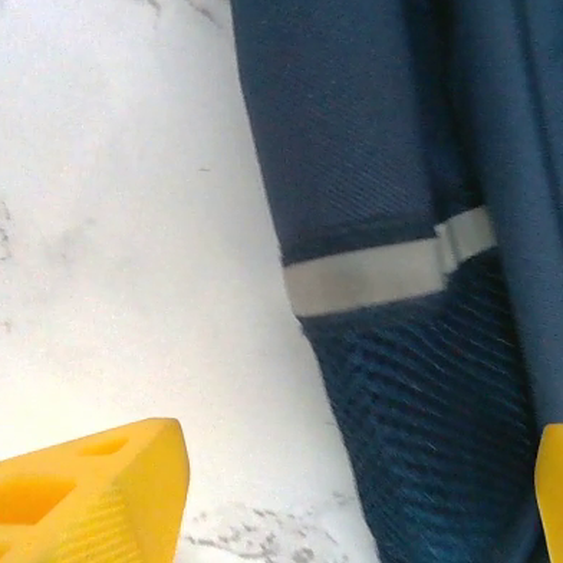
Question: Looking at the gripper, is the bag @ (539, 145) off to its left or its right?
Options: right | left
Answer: right

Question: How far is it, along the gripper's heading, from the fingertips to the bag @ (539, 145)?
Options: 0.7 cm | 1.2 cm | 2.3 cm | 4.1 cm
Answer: 4.1 cm

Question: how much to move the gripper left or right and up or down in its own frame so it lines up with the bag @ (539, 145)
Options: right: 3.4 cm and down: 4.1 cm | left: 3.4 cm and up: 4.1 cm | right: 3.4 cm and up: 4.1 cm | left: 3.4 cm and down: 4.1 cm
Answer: right: 3.4 cm and up: 4.1 cm

